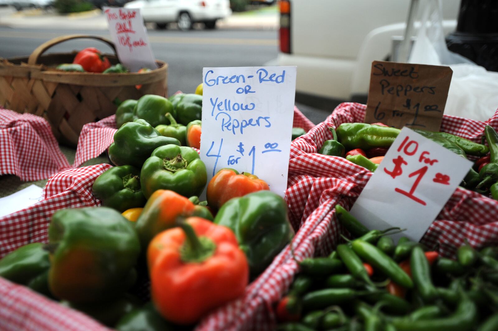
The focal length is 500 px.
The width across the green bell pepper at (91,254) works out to 0.09 meters.
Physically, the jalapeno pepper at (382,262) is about 0.07 meters in length.
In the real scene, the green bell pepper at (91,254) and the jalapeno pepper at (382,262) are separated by 0.28 meters, point to point.
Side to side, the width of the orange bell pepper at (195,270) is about 0.09 meters.
